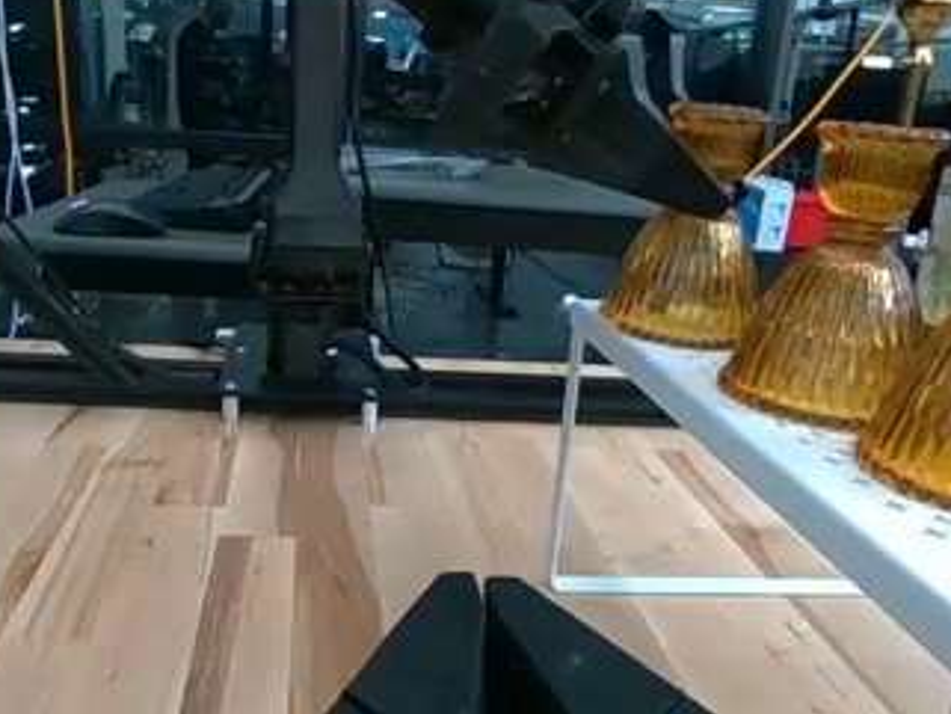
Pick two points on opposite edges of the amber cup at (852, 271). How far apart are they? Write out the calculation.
Physical size ≈ 9.4 cm
Edge pixels: (796, 416), (908, 129)
Size in the image = sqrt((908 - 796)^2 + (416 - 129)^2) = 308 px
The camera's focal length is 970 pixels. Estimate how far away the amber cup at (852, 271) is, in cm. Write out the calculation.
Distance = focal length * physical size / size in the image = 970 * 9.4 / 308 = 29.6 cm
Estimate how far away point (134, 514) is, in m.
0.563
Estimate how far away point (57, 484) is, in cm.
59.8
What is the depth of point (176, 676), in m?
0.413
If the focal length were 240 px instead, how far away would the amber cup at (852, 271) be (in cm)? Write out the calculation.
Distance = focal length * physical size / size in the image = 240 * 9.4 / 308 = 7.3 cm
